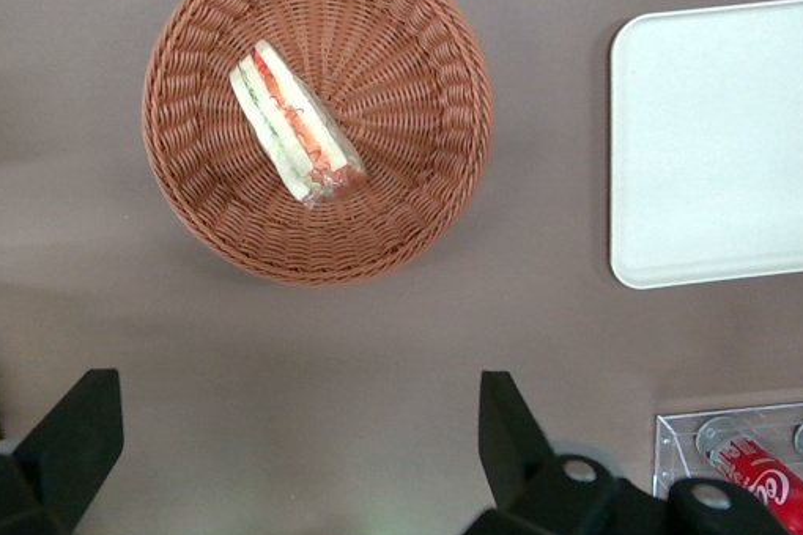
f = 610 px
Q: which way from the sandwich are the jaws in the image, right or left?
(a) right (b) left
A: (a)
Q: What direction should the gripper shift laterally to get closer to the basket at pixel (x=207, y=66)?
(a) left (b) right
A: (a)
